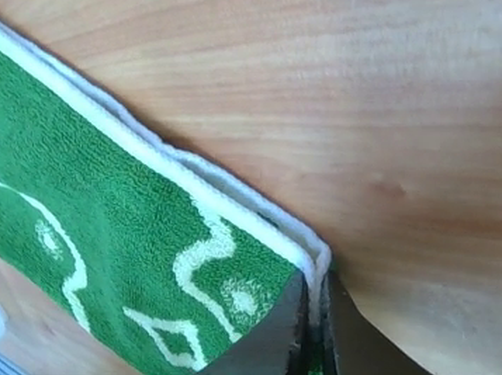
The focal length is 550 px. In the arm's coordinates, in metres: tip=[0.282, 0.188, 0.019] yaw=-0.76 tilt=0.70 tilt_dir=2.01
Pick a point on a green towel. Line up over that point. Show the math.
Green towel: pixel (166, 257)
Where the gripper would land: (331, 274)
Gap right in the picture ≈ -0.056 m
Gap up in the picture ≈ -0.013 m, ignoring height (the point only appears above the landing spot because of the viewpoint)
Picture right, in the arm's axes = (cos(yaw), sin(yaw)) = (cos(-0.76), sin(-0.76)) = (0.725, -0.689)
Picture up, in the arm's axes = (-sin(yaw), cos(yaw)) = (0.689, 0.725)
Move = gap right * picture right + gap up * picture up = -0.056 * (0.725, -0.689) + (-0.013) * (0.689, 0.725) = (-0.050, 0.029) m
Goal = tip + move = (0.282, 0.188) + (-0.050, 0.029) = (0.232, 0.217) m
Length of the move = sqrt((-0.050)^2 + 0.029^2) = 0.058 m
Lined up before the move (within 0.02 m)? 0.058 >= 0.02, so no
